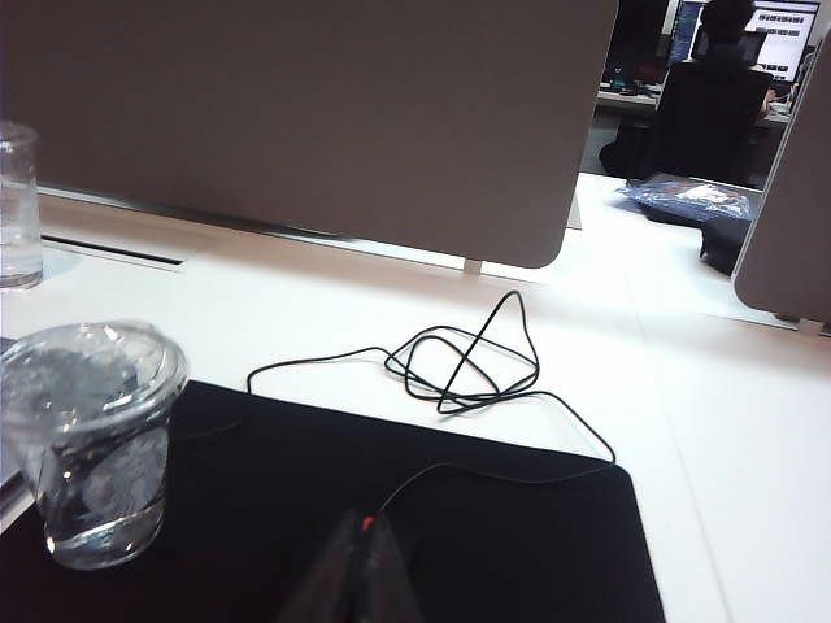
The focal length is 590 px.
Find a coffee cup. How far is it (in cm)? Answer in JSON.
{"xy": [91, 441], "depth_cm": 26.2}
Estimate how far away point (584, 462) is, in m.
0.437
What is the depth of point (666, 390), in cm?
55.3
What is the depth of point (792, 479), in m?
0.454
